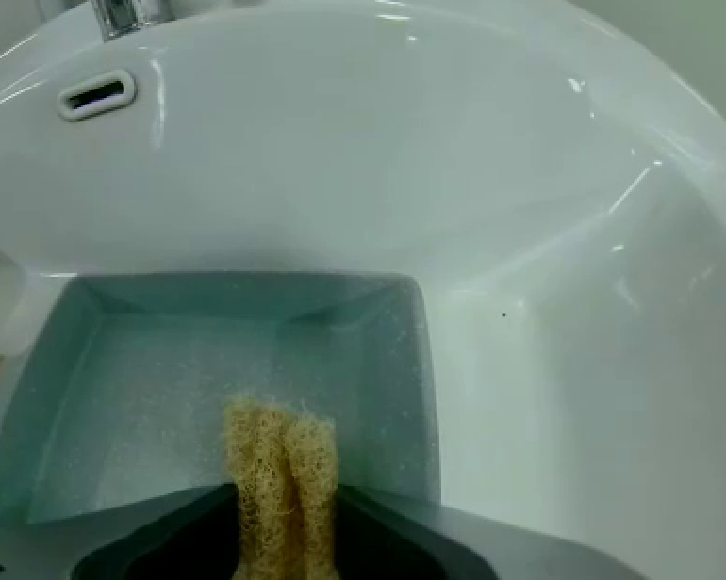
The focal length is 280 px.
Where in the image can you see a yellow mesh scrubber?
(281, 492)

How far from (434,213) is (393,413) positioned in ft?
0.31

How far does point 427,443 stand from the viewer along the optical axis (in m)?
0.09

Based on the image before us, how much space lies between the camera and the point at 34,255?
0.14 metres

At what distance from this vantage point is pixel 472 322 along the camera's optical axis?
166 millimetres

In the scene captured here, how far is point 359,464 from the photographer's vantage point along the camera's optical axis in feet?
0.35

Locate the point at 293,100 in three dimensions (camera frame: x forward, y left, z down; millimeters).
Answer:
(111, 25, -81)

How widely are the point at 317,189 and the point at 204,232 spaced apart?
0.07 m

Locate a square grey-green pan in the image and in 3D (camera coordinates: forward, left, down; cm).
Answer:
[231, 379], at (12.7, 6.6, 4.4)

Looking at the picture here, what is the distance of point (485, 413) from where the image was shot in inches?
5.35

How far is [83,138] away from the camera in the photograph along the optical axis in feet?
0.34

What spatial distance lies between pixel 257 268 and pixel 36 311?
0.606 ft

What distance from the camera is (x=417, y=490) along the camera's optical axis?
0.257ft

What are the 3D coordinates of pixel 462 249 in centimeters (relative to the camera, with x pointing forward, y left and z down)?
(15.1, -5.1, -2.1)

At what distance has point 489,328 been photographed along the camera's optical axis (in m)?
0.17

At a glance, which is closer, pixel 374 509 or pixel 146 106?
pixel 374 509

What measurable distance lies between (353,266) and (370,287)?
0.03 metres

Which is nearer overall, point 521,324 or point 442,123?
point 442,123

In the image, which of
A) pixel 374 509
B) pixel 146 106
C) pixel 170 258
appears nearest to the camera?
pixel 374 509
